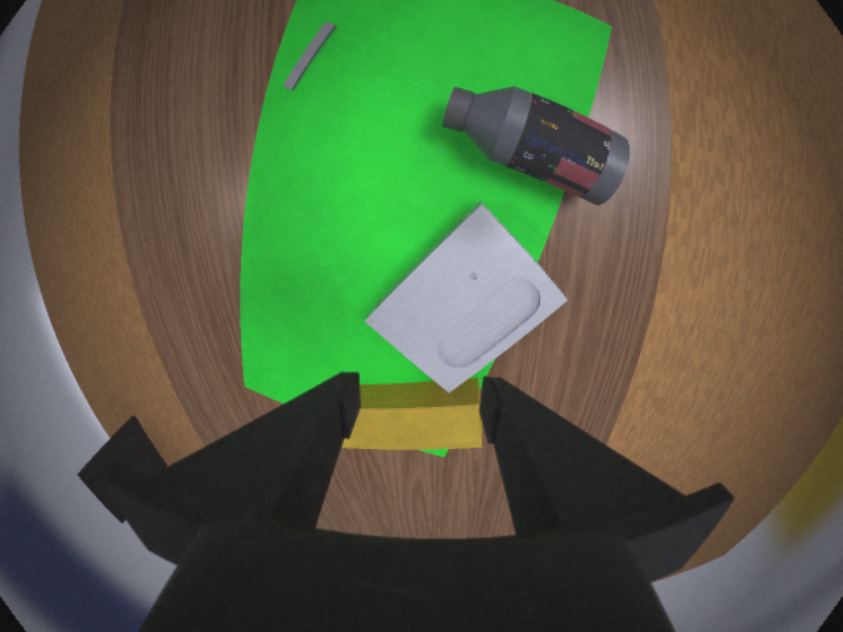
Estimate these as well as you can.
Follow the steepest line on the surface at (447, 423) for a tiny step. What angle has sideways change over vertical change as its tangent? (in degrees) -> 90
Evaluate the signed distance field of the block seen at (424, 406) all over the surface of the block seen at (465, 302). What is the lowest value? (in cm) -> 0.5
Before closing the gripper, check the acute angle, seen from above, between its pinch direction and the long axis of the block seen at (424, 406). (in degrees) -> 11
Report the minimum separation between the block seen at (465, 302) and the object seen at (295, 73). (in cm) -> 18.1
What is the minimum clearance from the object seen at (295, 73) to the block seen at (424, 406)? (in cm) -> 28.6
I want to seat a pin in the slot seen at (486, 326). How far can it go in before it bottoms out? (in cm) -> 0.5
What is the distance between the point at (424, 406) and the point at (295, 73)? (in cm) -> 30.8
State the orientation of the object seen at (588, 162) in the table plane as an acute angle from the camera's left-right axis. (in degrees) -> 16
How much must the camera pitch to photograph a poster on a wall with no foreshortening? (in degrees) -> 64
